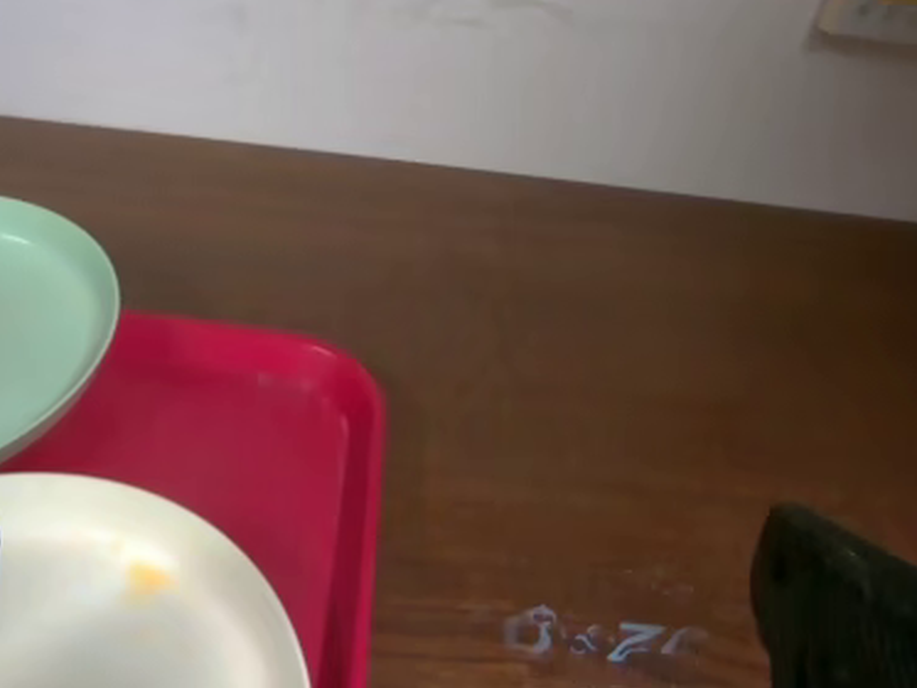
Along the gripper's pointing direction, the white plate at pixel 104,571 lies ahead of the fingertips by 12.7 cm.
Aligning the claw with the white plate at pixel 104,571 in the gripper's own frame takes 9.0 cm left and 14.0 cm down.
